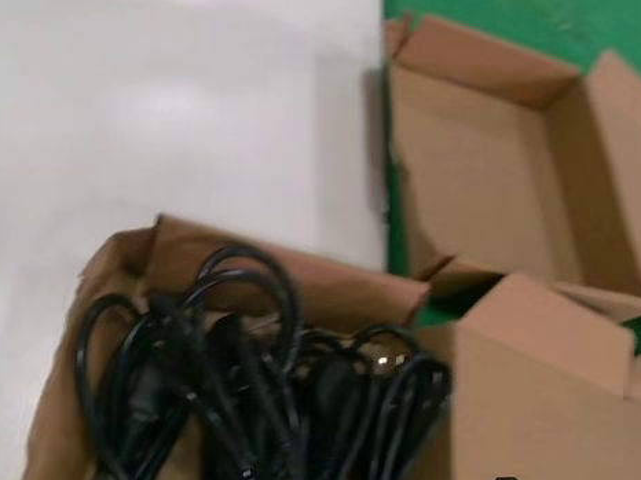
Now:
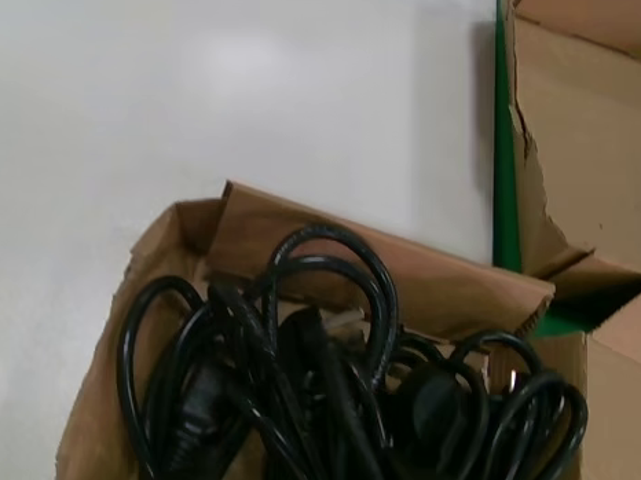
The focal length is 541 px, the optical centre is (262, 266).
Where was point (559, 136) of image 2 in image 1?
[436, 163]
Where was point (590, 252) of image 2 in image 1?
[454, 257]
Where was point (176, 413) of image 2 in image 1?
[125, 407]
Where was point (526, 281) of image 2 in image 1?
[407, 282]
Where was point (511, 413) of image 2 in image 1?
[394, 386]
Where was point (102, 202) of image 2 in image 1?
[51, 236]
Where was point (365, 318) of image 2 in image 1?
[277, 320]
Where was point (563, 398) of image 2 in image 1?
[438, 372]
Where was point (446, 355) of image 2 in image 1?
[347, 346]
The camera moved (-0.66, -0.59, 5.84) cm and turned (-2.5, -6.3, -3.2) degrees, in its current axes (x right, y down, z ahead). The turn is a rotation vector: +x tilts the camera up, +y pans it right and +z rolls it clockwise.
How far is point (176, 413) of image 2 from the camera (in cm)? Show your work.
In image 1: (125, 407)
Lens distortion: small
Corrected for the turn = (125, 407) rotated by (2.5, 6.3, 3.2) degrees = (181, 373)
Shift in y = 373 − 413 = -40 px
Pixels from centre = 373 − 266 = 107 px
Depth = (focal length × move down − pixels from centre × move ahead) ÷ shift = (541 × (-0.59) − 107 × 5.84) ÷ (-40) = (-319.19 − 624.88) ÷ (-40) = -944.07 ÷ (-40) = 23.6 cm
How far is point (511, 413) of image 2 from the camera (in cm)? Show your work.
In image 1: (394, 386)
Lens distortion: small
Corrected for the turn = (394, 386) rotated by (2.5, 6.3, 3.2) degrees = (451, 374)
Shift in x = 451 − 511 = -60 px
Pixels from centre = 451 − 262 = 189 px
Depth = (focal length × move right − pixels from centre × move ahead) ÷ shift = (541 × (-0.66) − 189 × 5.84) ÷ (-60) = (-357.06 − 1103.76) ÷ (-60) = -1460.82 ÷ (-60) = 24.3 cm
